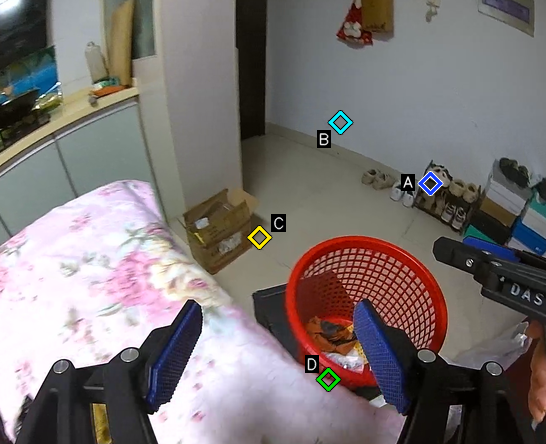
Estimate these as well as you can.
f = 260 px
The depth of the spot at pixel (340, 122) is 1.91 m.
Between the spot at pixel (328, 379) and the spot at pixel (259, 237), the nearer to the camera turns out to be the spot at pixel (328, 379).
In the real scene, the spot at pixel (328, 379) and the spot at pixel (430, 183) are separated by 1.57 m, point to point.
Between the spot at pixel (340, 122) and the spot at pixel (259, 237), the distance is 1.22 m.
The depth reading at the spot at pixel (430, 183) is 1.42 m.
